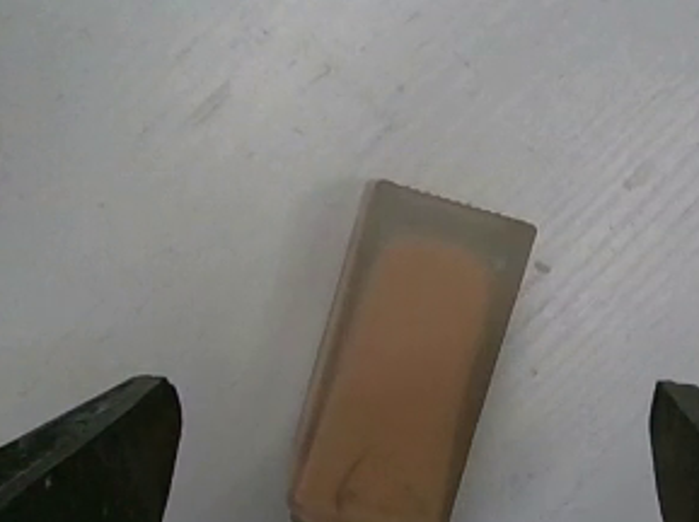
closer one (the spot at pixel (339, 225), the spot at pixel (76, 428)) = The spot at pixel (76, 428).
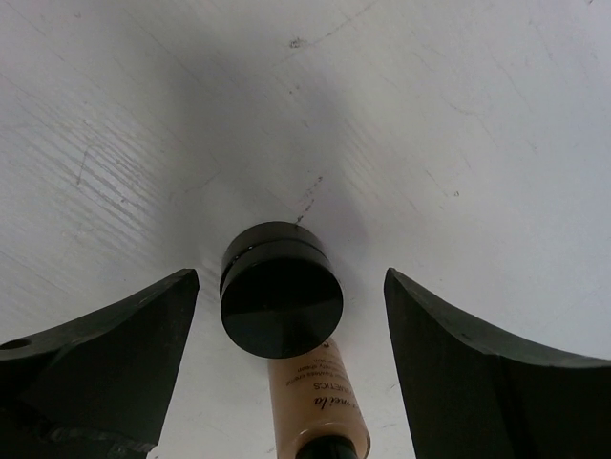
closer one (the spot at pixel (564, 276), the spot at pixel (225, 117)) = The spot at pixel (225, 117).
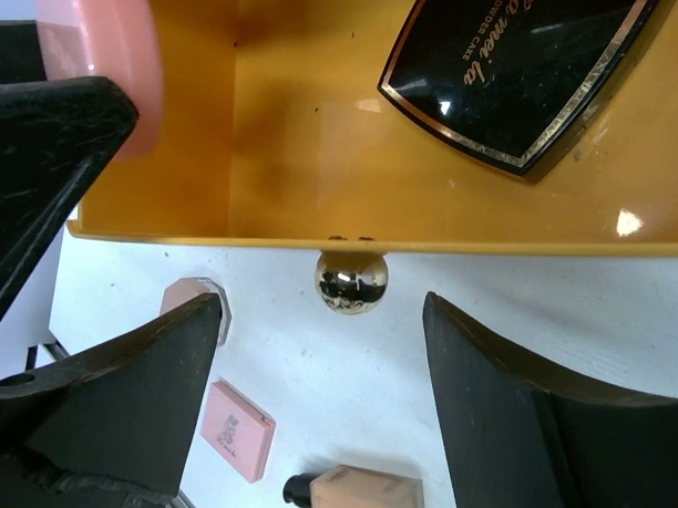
closer one (the spot at pixel (361, 306), the spot at pixel (147, 205)) = The spot at pixel (361, 306).
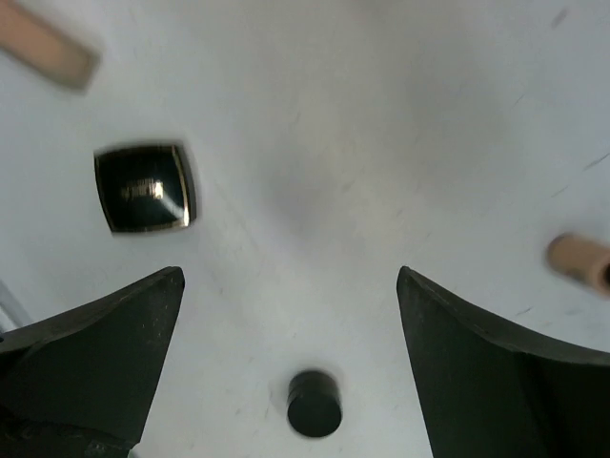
closer one (the spot at pixel (299, 360), the spot at pixel (158, 28)) = The spot at pixel (158, 28).
